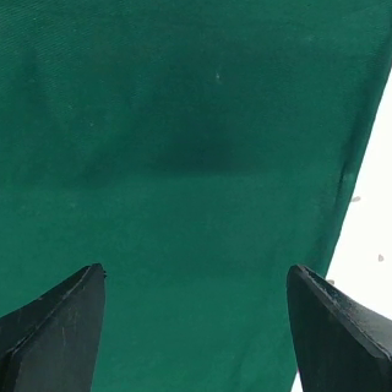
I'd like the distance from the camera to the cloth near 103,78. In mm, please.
162 mm or so.
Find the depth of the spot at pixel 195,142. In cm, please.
17.7 cm from the camera.
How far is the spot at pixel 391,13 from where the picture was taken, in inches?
6.2 in or so.
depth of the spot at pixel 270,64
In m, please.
The camera is 0.164 m from the spot at pixel 270,64.
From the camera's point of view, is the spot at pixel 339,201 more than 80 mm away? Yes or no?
Yes.
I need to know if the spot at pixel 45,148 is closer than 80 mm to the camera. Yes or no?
No.
